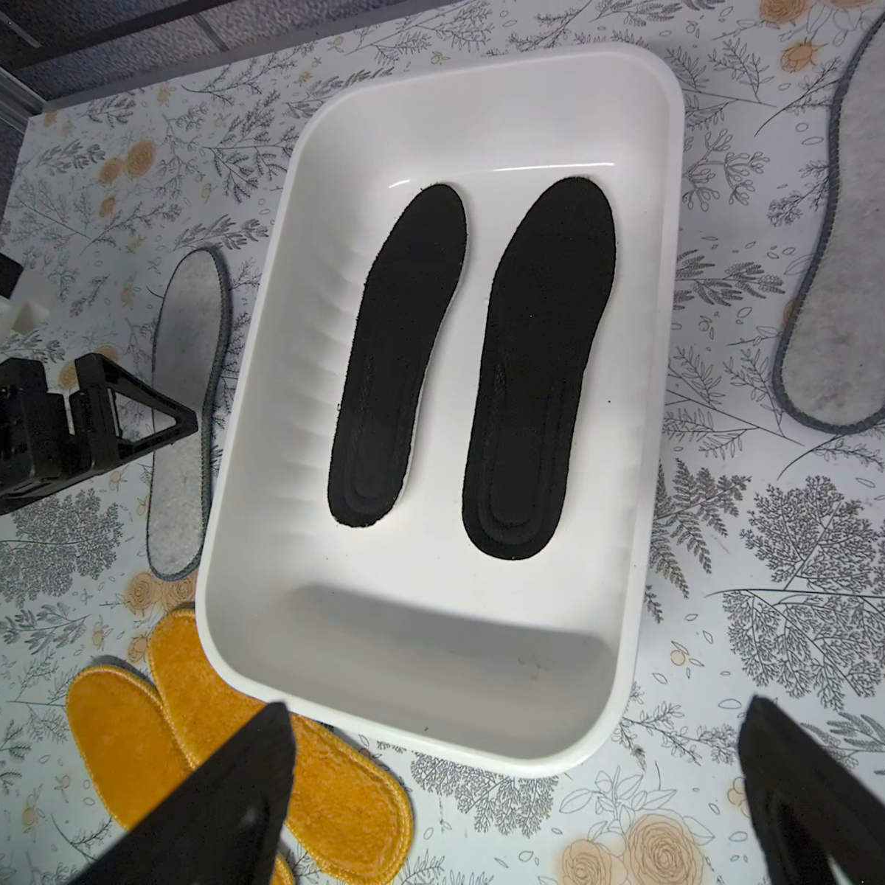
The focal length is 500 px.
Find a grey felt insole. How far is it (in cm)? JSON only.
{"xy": [192, 327], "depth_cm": 41.8}
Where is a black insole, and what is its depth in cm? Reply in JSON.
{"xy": [414, 274], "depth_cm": 34.8}
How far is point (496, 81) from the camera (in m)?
0.298
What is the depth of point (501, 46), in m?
0.385
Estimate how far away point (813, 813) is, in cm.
7.5
